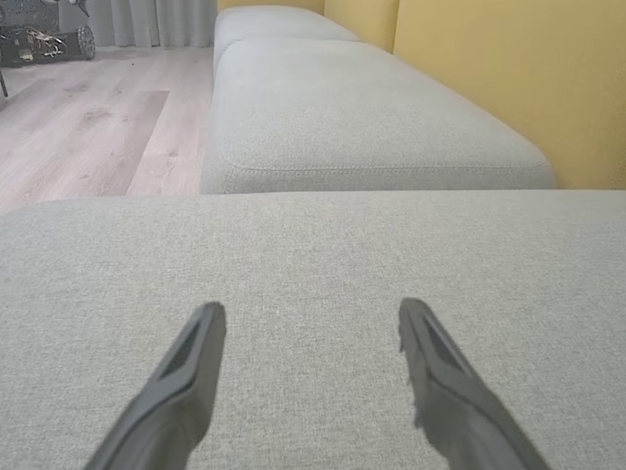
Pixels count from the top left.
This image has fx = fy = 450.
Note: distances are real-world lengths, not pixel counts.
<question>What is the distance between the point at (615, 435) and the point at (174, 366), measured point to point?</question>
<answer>It comes to 25.0 cm.</answer>
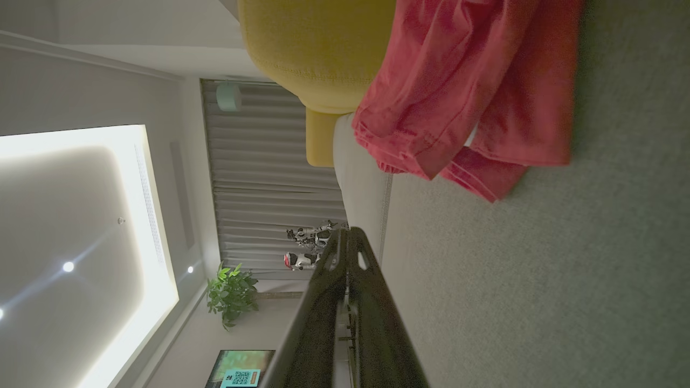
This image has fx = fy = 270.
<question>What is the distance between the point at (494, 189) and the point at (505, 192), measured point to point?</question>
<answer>It comes to 0.7 cm.</answer>
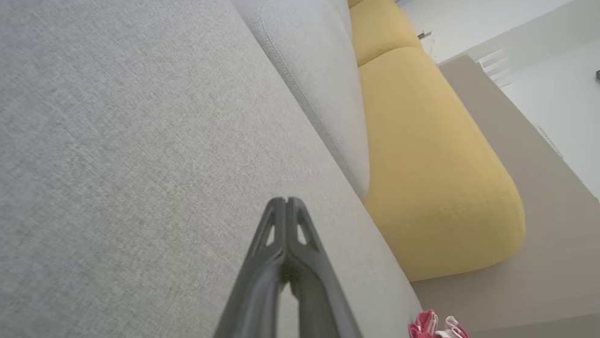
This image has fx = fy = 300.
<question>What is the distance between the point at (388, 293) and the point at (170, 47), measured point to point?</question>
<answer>It comes to 44.7 cm.</answer>
